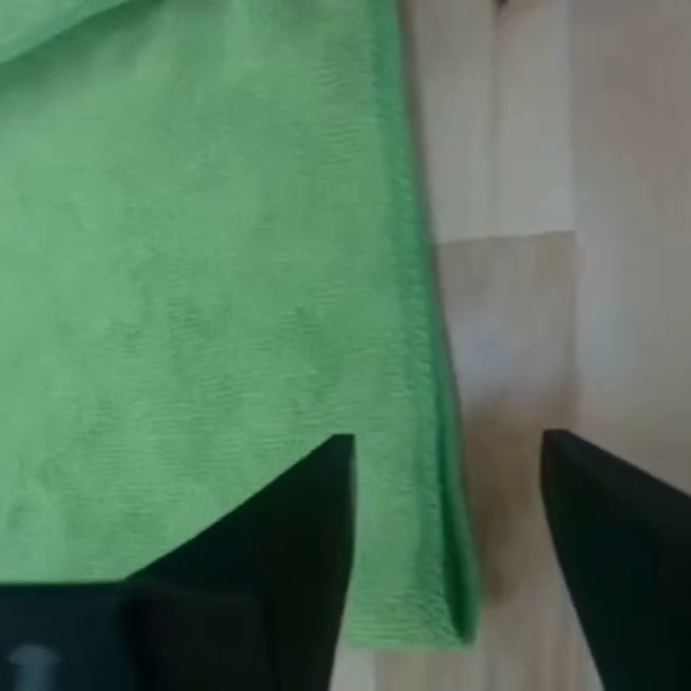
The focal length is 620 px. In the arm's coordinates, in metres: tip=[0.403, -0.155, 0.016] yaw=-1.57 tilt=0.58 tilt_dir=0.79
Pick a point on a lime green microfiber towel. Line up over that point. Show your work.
Lime green microfiber towel: at (102, 286)
Spot straight below the gripper: (484, 447)
Gap right in the picture ≈ -0.107 m
Gap up in the picture ≈ 0.040 m
Picture right, in the arm's axes = (cos(yaw), sin(yaw)) = (cos(-1.57), sin(-1.57)) = (0.001, -1.000)
Picture up, in the arm's axes = (-sin(yaw), cos(yaw)) = (1.000, 0.001)
Move = gap right × picture right + gap up × picture up = -0.107 × (0.001, -1.000) + 0.040 × (1.000, 0.001) = (0.040, 0.107) m
Target = tip + move = (0.403, -0.155) + (0.040, 0.107) = (0.443, -0.048) m
Length of the move = √(0.040² + 0.107²) = 0.114 m
Lined up to begin with (within 0.02 m)? 0.114 ≥ 0.02, so no
